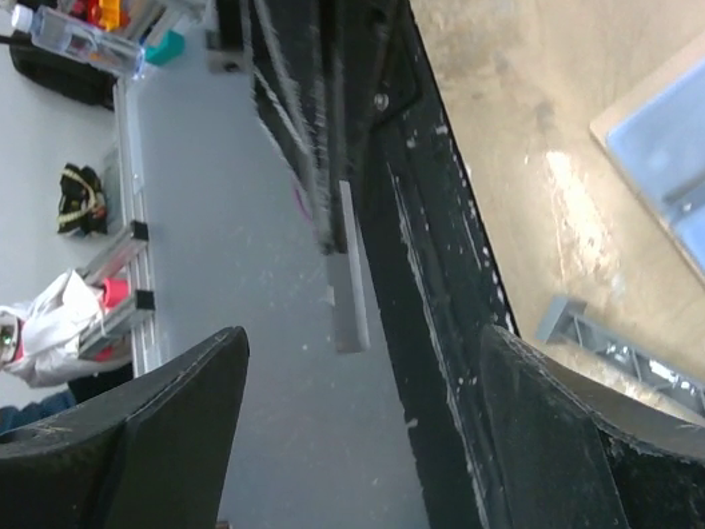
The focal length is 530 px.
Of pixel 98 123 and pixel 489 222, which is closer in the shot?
pixel 489 222

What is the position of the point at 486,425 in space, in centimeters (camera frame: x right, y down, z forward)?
(9.5, 11.4, 36.7)

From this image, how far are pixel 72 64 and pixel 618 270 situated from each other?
288.5 centimetres

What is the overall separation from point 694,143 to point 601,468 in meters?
0.285

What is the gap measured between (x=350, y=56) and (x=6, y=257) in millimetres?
2496

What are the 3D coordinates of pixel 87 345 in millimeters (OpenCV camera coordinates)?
(-426, 130, 849)

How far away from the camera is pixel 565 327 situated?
0.319 meters

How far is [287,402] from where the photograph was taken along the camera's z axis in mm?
516

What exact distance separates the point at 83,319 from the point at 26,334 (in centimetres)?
11.1

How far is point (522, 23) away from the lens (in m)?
0.385

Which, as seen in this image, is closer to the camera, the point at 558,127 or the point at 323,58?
the point at 323,58

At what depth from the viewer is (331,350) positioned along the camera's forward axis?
1.577 ft

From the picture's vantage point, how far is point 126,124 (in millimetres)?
880

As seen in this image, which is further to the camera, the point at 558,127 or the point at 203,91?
the point at 203,91

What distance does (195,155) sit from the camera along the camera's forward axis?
2.299 feet

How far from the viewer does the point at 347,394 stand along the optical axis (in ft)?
1.513

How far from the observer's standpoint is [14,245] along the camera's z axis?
224.5 cm

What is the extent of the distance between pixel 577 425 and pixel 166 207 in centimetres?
73.7

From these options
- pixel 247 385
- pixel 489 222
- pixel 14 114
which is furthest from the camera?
pixel 14 114

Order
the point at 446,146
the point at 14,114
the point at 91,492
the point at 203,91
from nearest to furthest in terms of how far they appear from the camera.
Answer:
the point at 91,492, the point at 446,146, the point at 203,91, the point at 14,114

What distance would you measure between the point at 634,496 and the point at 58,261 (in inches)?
104.41

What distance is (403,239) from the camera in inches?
17.11

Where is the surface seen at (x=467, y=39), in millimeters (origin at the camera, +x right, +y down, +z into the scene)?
(92, -180, 419)
